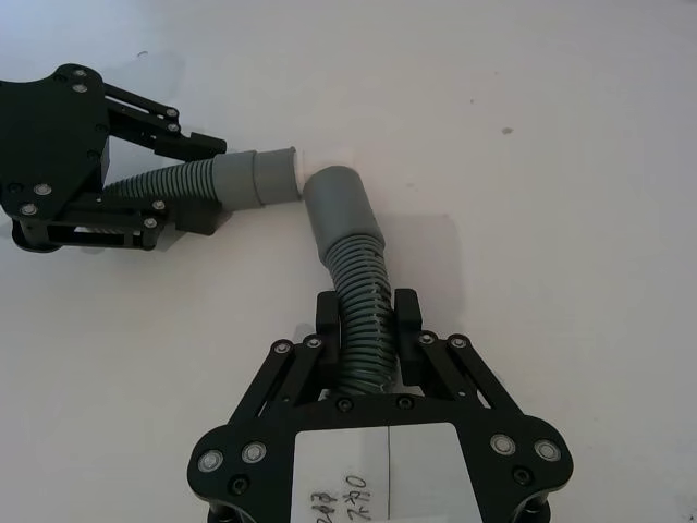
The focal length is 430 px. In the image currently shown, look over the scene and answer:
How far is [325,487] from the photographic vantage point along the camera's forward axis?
0.305ft

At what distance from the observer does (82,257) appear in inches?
7.75

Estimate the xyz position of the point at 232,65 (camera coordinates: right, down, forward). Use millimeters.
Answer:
(-68, -113, 246)

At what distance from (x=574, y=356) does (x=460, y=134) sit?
10.9cm

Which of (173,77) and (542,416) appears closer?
(542,416)

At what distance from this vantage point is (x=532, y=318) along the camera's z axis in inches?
6.14

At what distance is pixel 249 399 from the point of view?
129 mm

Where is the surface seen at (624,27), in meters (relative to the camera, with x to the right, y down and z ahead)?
(0.141, -0.120, 0.218)

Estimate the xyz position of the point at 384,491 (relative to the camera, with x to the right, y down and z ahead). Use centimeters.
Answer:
(0.7, 5.0, 9.2)

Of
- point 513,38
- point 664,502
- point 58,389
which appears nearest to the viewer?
point 664,502

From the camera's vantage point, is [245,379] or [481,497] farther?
[245,379]

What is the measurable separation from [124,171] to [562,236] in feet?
0.690

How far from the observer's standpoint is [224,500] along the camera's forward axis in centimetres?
9.2

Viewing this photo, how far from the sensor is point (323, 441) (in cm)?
10.4

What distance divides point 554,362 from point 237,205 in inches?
5.45

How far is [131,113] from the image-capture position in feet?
0.603

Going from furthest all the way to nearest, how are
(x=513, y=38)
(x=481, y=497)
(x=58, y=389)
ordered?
(x=513, y=38), (x=58, y=389), (x=481, y=497)

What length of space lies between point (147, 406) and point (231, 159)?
10.3 cm

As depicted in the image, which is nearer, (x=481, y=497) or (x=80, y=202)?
(x=481, y=497)

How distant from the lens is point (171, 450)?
5.97 inches

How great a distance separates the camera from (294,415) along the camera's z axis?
11.2 cm

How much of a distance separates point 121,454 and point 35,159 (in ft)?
0.362

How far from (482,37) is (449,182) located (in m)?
0.099
